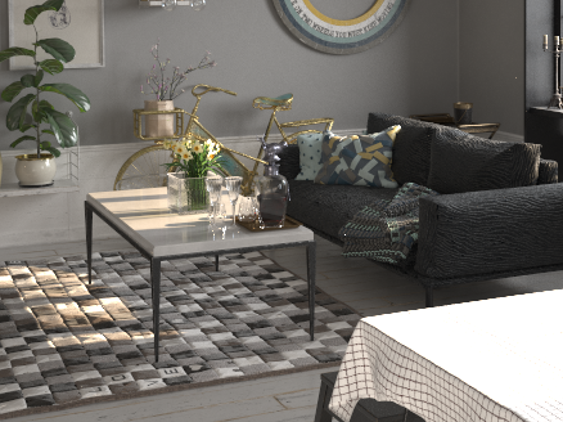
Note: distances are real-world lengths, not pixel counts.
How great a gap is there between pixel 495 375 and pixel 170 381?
256cm

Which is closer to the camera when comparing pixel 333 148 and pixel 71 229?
pixel 333 148

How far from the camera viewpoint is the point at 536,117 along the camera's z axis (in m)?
7.41

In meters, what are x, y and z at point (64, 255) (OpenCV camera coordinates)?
(-1.28, 0.25, 7.06)

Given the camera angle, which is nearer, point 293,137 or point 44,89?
point 44,89

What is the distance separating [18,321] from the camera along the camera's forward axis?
5620 mm

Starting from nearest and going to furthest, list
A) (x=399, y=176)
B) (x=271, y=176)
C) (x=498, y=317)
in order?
(x=498, y=317) → (x=271, y=176) → (x=399, y=176)

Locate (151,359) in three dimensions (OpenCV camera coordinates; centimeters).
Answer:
(-54, 61, 499)

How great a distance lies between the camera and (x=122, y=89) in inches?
292

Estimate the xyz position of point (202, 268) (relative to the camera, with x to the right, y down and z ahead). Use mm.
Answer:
(-436, 310, 6552)

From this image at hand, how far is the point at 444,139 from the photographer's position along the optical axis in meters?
6.31

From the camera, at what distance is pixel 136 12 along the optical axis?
290 inches

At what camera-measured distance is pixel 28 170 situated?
7031 mm

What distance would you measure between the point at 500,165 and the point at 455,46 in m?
2.65

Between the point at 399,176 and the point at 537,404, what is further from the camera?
the point at 399,176

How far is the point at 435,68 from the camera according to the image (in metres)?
8.18

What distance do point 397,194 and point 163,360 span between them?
1678 millimetres

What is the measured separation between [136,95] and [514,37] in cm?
253

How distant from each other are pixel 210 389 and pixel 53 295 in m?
1.67

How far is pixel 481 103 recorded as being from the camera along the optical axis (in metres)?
7.98

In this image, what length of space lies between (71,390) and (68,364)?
32 centimetres

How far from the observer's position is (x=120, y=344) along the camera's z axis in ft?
17.1

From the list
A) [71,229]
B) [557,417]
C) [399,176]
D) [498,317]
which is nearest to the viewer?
[557,417]
